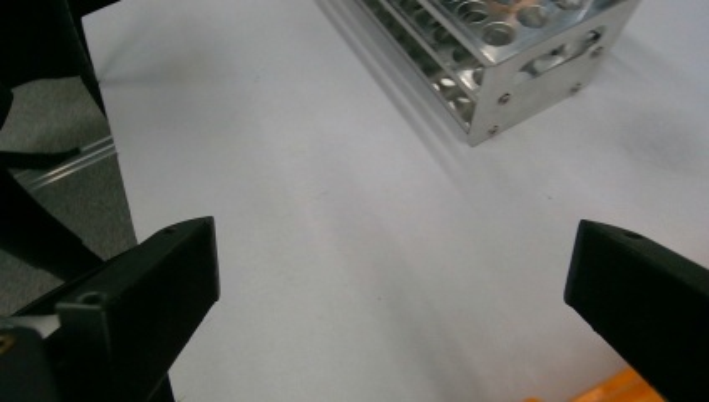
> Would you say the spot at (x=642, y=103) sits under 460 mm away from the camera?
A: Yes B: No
A: Yes
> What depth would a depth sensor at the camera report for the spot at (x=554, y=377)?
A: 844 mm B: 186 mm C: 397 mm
B: 186 mm
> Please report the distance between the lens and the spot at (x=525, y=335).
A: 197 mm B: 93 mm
A: 197 mm
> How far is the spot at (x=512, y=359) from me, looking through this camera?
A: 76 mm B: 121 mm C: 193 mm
C: 193 mm
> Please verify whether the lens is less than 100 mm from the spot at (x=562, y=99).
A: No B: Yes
A: No
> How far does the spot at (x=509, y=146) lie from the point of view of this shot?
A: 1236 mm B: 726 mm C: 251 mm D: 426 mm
C: 251 mm
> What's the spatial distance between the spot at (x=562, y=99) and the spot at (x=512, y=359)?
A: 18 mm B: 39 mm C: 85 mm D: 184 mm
D: 184 mm
